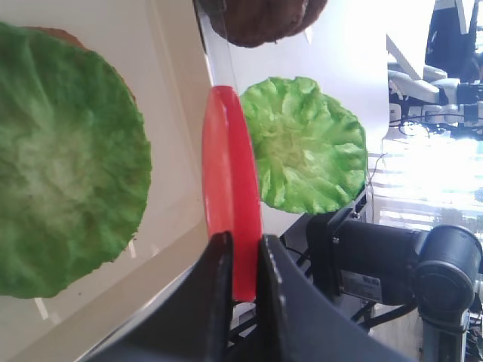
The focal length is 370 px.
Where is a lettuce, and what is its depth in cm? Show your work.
Location: (307, 139)
Edges: (295, 79), (322, 212)
Size in pixels = sqrt((322 - 295)^2 + (212 - 79)^2) = 136 px
Actual size ≈ 11.3 cm
Distance = focal length * actual size / size in pixels = 370 * 11.3 / 136 = 30.7 cm
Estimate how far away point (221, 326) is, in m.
0.078
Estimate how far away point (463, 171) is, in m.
3.063
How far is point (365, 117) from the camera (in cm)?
56.3
